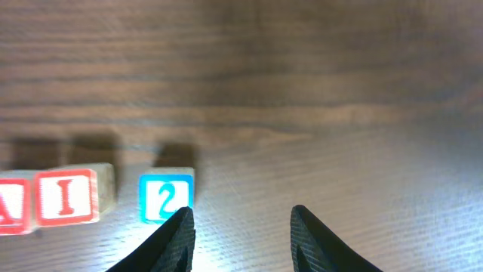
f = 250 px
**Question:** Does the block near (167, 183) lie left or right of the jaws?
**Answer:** left

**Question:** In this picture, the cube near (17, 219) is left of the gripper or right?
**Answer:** left

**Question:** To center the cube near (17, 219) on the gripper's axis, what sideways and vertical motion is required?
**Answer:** 11.7 cm left, 2.3 cm down

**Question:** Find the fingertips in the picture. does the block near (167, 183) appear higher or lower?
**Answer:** higher

